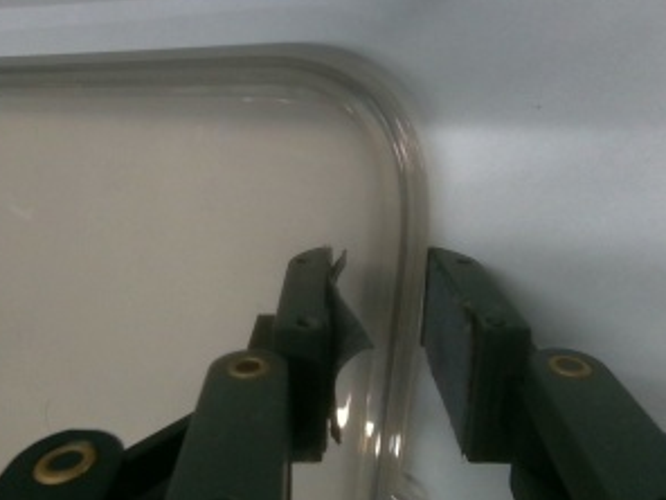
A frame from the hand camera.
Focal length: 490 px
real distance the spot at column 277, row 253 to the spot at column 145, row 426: 9.0cm.
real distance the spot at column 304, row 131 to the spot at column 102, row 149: 8.2cm.
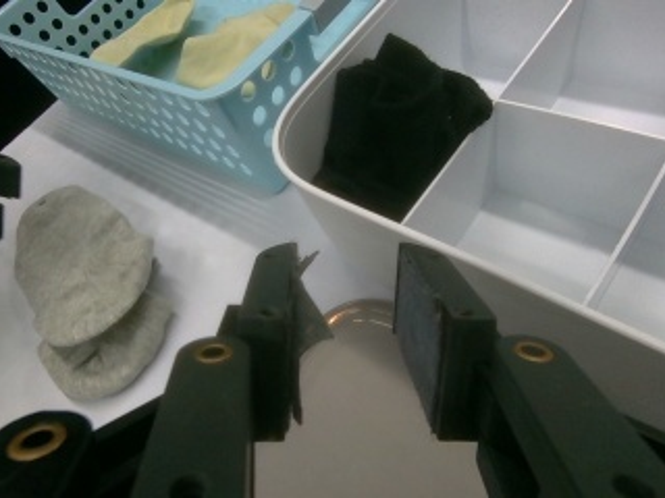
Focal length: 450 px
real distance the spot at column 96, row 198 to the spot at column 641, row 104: 30.3cm.
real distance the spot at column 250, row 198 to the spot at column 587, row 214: 17.2cm.
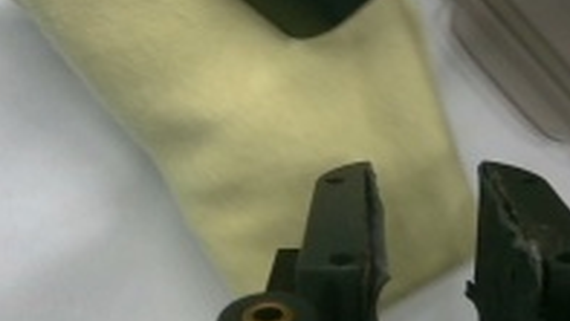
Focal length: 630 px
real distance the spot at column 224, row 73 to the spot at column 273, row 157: 1.8cm.
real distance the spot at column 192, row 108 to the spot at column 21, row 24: 4.5cm.
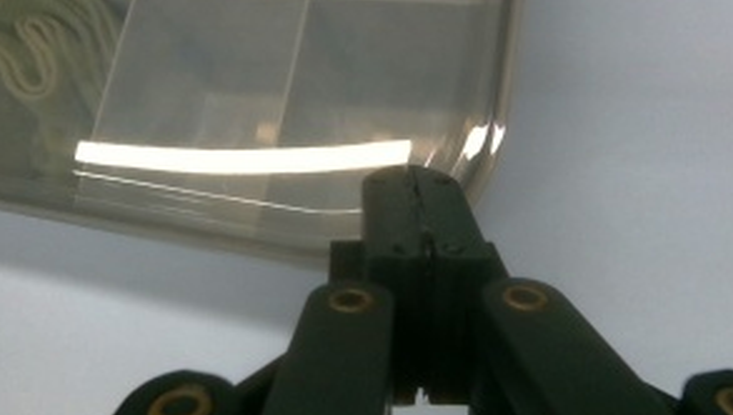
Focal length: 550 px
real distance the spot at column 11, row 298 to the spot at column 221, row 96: 12.7cm.
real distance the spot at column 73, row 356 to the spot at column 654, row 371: 21.2cm.
